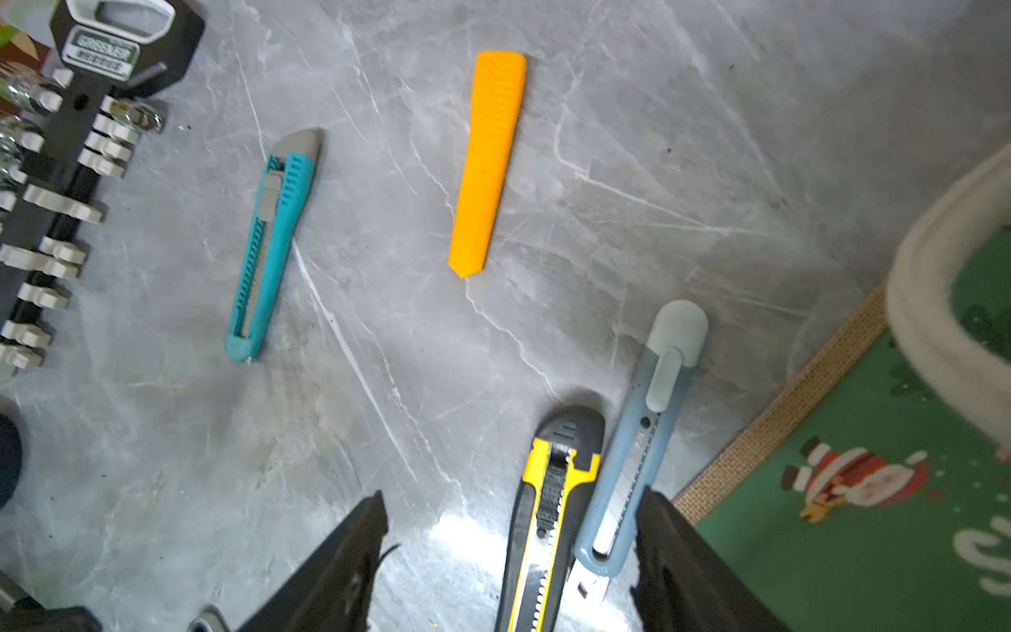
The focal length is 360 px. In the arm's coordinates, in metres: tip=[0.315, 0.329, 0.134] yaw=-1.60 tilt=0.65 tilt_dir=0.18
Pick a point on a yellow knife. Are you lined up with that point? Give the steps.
Yellow knife: pixel (546, 546)
Going straight down, the gripper lands at: (535, 445)
Offset right in the picture ≈ 0.005 m
Offset up in the picture ≈ -0.051 m
Picture right, in the arm's axes = (cos(yaw), sin(yaw)) = (cos(-1.60), sin(-1.60)) = (-0.029, -1.000)
Picture up, in the arm's axes = (-sin(yaw), cos(yaw)) = (1.000, -0.029)
Move = offset right × picture right + offset up × picture up = 0.005 × (-0.029, -1.000) + (-0.051) × (1.000, -0.029) = (-0.051, -0.004) m
New position = tip + move = (0.315, 0.329) + (-0.051, -0.004) = (0.264, 0.325) m
Length of the move = √((-0.051)² + (-0.004)²) = 0.051 m
Lined up (within 0.02 m)? 0.051 ≥ 0.02, so no
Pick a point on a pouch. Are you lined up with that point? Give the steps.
Pouch: pixel (854, 546)
Going straight down, the gripper lands at: (535, 445)
Offset right in the picture ≈ 0.111 m
Offset up in the picture ≈ -0.017 m
Picture right, in the arm's axes = (cos(yaw), sin(yaw)) = (cos(-1.60), sin(-1.60)) = (-0.029, -1.000)
Picture up, in the arm's axes = (-sin(yaw), cos(yaw)) = (1.000, -0.029)
Move = offset right × picture right + offset up × picture up = 0.111 × (-0.029, -1.000) + (-0.017) × (1.000, -0.029) = (-0.020, -0.111) m
New position = tip + move = (0.315, 0.329) + (-0.020, -0.111) = (0.295, 0.218) m
Length of the move = √((-0.020)² + (-0.111)²) = 0.113 m
Lined up (within 0.02 m)? 0.113 ≥ 0.02, so no
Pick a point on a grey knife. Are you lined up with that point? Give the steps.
Grey knife: pixel (651, 417)
Going straight down, the gripper lands at: (535, 445)
Offset right in the picture ≈ 0.065 m
Offset up in the picture ≈ 0.015 m
Picture right, in the arm's axes = (cos(yaw), sin(yaw)) = (cos(-1.60), sin(-1.60)) = (-0.029, -1.000)
Picture up, in the arm's axes = (-sin(yaw), cos(yaw)) = (1.000, -0.029)
Move = offset right × picture right + offset up × picture up = 0.065 × (-0.029, -1.000) + 0.015 × (1.000, -0.029) = (0.013, -0.065) m
New position = tip + move = (0.315, 0.329) + (0.013, -0.065) = (0.328, 0.264) m
Length of the move = √(0.013² + (-0.065)²) = 0.066 m
Lined up (within 0.02 m)? 0.066 ≥ 0.02, so no
